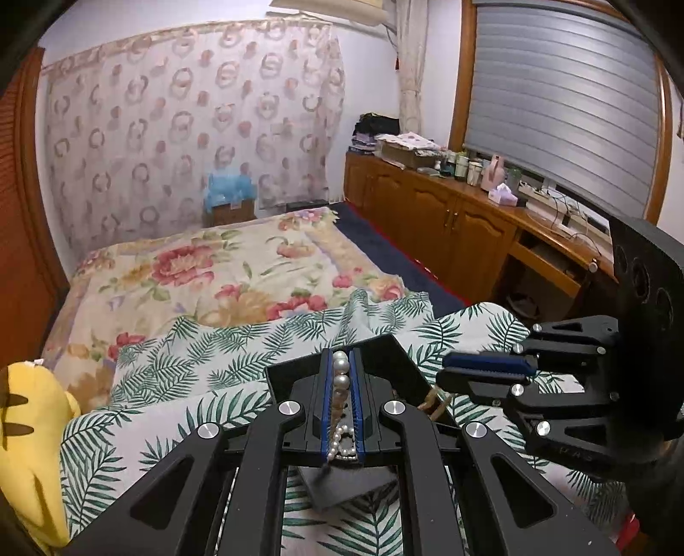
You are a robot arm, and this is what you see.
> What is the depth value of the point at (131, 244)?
Looks like 94.0 cm.
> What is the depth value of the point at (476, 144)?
Looks like 148.9 cm.
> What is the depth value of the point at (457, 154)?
Looks like 153.2 cm.
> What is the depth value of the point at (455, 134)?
Looks like 153.9 cm.
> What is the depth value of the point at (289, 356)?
Looks like 59.7 cm.
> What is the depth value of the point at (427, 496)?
Looks like 4.4 cm.
